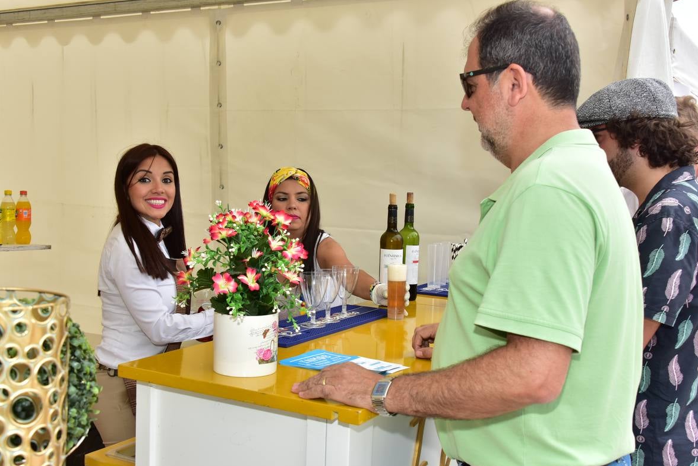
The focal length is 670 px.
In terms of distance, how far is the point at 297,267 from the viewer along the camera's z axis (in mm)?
1659

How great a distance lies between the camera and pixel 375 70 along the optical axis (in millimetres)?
3934

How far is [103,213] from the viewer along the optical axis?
4.82 meters

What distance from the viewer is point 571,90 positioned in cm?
129

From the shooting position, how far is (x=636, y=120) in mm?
1736

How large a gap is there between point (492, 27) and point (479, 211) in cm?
252

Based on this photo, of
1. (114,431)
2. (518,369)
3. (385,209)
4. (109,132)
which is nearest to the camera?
(518,369)

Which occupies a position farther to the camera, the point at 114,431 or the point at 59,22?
the point at 59,22

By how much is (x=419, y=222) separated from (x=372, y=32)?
1138mm

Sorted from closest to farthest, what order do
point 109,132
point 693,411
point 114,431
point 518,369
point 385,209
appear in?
point 518,369
point 693,411
point 114,431
point 385,209
point 109,132

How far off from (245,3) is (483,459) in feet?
11.9

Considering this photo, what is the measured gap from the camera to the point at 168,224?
293 centimetres

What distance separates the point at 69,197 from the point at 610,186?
4538 millimetres

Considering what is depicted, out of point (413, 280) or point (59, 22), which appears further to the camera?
point (59, 22)

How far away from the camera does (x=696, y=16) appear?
423 cm

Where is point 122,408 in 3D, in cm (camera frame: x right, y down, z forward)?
(-82, 64, 241)

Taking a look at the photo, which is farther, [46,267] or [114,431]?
[46,267]

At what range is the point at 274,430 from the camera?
1.61m

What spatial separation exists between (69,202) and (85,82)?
2.90ft

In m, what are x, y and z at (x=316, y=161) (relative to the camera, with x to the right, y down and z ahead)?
(-0.20, -0.44, 4.13)

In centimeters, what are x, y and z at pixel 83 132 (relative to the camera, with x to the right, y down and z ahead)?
(-194, -73, 485)

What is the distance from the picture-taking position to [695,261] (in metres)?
1.52

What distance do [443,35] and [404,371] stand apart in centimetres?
257
